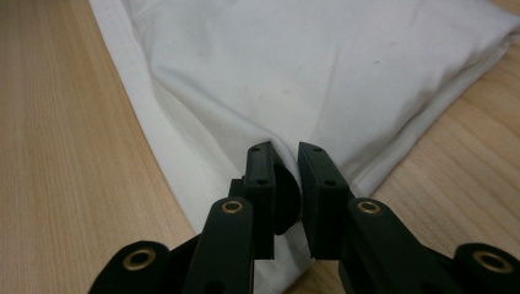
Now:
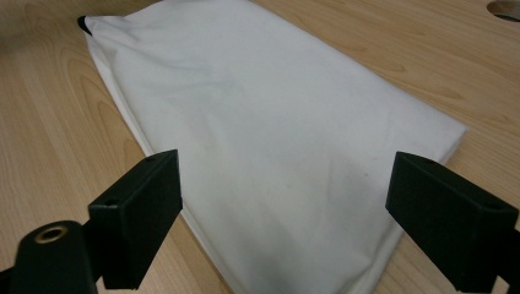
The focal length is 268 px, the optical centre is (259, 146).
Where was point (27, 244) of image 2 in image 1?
on the gripper
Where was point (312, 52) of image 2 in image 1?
out of view
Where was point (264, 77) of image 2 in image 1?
out of view
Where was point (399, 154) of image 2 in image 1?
on the gripper
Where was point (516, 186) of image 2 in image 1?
out of view
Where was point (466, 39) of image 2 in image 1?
out of view
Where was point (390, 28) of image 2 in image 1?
out of view
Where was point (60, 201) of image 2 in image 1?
[93, 111]
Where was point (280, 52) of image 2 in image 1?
out of view
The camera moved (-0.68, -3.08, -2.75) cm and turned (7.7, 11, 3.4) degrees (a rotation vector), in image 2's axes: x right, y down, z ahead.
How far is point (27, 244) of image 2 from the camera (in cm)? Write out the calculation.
Same point in image 1: it moves with the camera, so can't triangulate
Depth ≈ 5.6 cm
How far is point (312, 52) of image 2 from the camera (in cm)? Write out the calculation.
Same point in image 1: out of view, so can't triangulate
Depth ≈ 22.8 cm
